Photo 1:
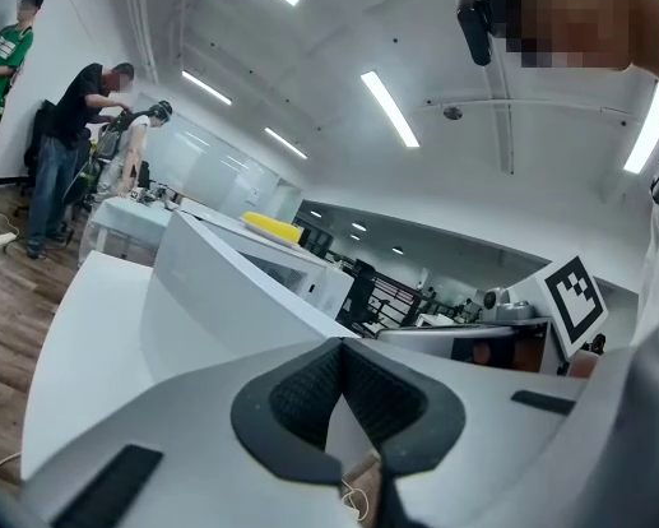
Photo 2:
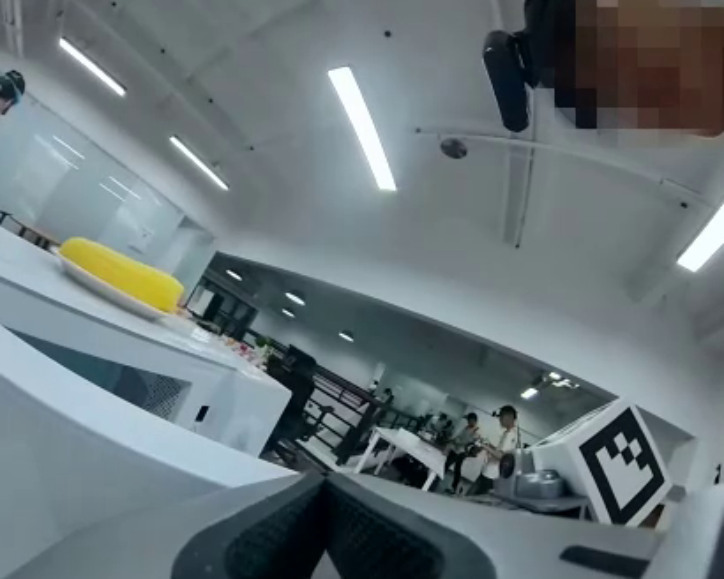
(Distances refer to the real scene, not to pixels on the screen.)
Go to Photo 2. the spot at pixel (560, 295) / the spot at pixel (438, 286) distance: 1.45 meters
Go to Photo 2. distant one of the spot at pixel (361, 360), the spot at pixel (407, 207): The spot at pixel (361, 360)
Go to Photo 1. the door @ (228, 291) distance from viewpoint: 0.16 meters
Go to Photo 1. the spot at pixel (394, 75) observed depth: 1.89 meters
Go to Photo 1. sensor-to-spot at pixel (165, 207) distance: 1.33 meters
